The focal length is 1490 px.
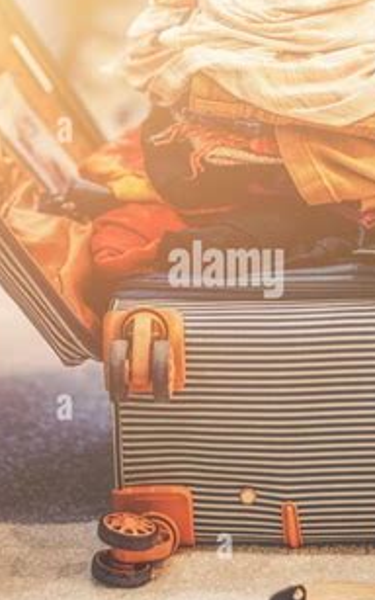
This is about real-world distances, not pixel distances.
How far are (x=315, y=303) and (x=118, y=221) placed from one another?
0.32 metres

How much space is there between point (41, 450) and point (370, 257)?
67 centimetres

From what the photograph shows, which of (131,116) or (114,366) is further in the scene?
(131,116)

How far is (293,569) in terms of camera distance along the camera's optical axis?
179cm

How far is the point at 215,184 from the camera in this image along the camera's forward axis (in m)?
1.92

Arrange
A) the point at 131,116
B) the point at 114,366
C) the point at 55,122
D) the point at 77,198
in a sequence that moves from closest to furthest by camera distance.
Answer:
the point at 114,366, the point at 77,198, the point at 55,122, the point at 131,116

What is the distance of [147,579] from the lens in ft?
5.79

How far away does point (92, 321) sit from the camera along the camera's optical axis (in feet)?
6.34

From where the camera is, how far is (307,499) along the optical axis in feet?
5.93

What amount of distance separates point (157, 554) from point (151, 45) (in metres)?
0.69

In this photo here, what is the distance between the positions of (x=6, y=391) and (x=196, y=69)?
0.83 meters

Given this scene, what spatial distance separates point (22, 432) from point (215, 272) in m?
0.59

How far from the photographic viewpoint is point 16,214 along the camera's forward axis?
2.04 m

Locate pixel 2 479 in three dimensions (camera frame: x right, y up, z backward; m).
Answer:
(-0.26, -0.26, -2.12)

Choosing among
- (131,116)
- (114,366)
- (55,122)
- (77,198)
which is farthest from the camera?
(131,116)

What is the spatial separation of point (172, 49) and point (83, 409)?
27.3 inches

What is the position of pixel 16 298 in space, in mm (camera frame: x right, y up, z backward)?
(-218, 2, -1905)

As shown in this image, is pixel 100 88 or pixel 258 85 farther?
pixel 100 88

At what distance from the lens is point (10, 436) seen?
7.52 feet

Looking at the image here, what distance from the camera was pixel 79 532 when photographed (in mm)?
1938

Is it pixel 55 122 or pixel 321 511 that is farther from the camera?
pixel 55 122

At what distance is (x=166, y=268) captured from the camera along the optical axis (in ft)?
6.24

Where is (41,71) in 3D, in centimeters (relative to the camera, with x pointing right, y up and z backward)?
(-25, 39, -259)
